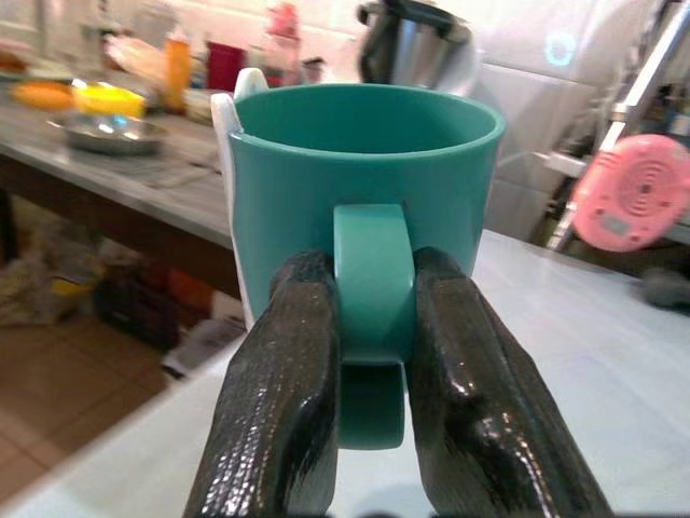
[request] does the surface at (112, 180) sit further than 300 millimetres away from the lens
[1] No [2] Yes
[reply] [2] Yes
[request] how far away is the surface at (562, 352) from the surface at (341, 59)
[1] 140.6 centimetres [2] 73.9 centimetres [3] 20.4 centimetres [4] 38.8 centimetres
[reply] [2] 73.9 centimetres
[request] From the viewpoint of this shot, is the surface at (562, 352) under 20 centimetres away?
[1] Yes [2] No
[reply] [2] No
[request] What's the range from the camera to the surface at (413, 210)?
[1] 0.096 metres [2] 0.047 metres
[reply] [1] 0.096 metres
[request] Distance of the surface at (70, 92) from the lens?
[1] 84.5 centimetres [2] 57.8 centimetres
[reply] [1] 84.5 centimetres
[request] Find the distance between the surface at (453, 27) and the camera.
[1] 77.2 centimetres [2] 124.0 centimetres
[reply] [1] 77.2 centimetres
